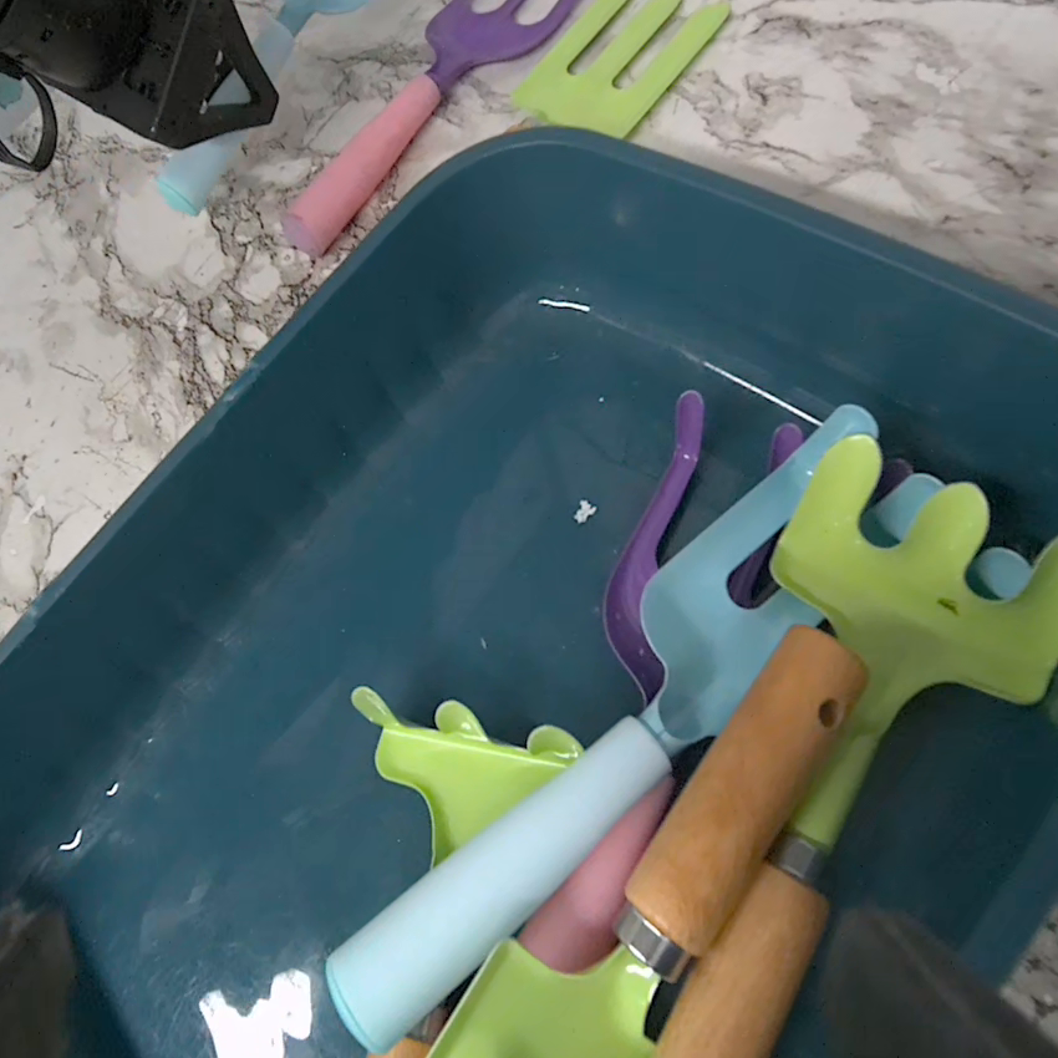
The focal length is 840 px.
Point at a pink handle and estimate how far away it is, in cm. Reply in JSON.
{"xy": [347, 181], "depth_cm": 39.9}
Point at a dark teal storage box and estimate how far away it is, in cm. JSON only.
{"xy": [140, 777], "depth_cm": 30.7}
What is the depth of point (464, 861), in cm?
21.1
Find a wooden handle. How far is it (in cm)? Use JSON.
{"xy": [730, 1016], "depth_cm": 19.6}
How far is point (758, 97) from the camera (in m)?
0.353
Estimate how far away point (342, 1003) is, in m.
0.201
